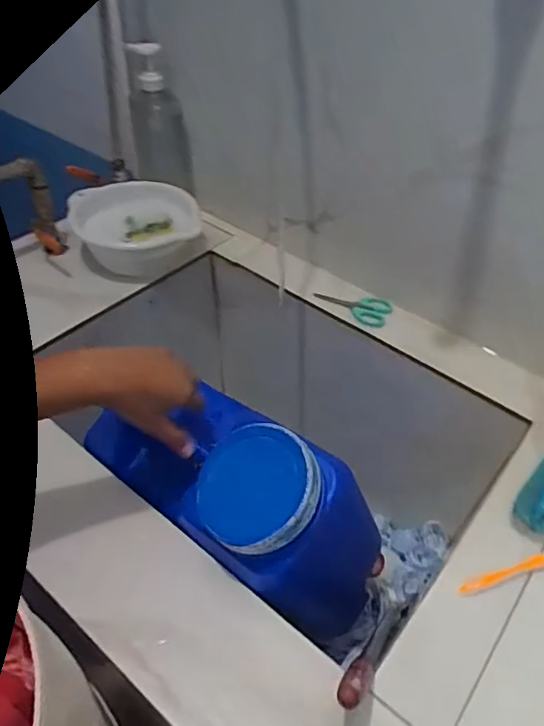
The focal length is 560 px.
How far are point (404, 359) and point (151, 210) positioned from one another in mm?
479

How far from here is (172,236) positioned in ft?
2.817

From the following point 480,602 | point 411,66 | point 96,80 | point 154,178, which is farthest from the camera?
point 154,178

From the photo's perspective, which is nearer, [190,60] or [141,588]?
[141,588]

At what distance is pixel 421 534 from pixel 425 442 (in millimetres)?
185

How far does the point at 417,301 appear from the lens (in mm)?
973

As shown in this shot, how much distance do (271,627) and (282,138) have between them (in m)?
0.755

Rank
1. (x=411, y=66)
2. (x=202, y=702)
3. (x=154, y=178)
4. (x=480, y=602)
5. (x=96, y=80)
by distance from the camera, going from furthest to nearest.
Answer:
(x=154, y=178) → (x=96, y=80) → (x=411, y=66) → (x=480, y=602) → (x=202, y=702)

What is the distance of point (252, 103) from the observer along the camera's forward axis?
87.7 centimetres

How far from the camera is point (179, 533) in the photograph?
0.588 m

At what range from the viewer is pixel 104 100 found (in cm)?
84.1

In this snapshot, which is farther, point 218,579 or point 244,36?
point 244,36

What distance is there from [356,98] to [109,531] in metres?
0.665

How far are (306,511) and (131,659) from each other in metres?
0.209

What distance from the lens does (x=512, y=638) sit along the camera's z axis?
566 millimetres

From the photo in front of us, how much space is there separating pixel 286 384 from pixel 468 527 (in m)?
0.470

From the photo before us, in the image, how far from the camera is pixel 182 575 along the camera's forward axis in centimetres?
55.4

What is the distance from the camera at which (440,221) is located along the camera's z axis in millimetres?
815

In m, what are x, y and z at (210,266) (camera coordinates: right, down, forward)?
(-0.108, -0.169, 0.973)

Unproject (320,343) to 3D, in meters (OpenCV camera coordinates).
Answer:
(0.078, -0.032, 0.898)

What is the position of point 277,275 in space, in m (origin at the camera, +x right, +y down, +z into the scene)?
(0.009, -0.139, 0.880)

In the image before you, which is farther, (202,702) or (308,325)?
(308,325)

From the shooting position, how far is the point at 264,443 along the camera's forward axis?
1.765 ft
